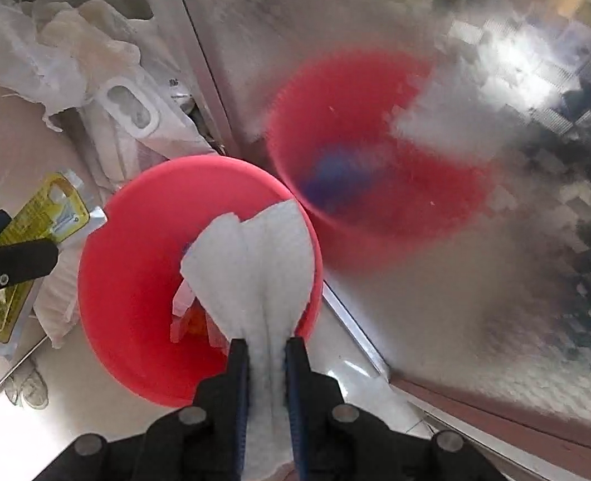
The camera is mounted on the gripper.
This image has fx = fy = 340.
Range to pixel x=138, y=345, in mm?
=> 297 mm
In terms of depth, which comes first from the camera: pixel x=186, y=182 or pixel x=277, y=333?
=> Pixel x=277, y=333
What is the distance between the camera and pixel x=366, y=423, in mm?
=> 70 mm
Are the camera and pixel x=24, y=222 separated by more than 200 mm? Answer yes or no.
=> No
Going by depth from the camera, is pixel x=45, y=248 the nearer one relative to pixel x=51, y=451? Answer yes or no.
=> Yes
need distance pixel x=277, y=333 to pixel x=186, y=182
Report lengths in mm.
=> 217 mm
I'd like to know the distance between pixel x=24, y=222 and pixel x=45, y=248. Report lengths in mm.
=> 30 mm
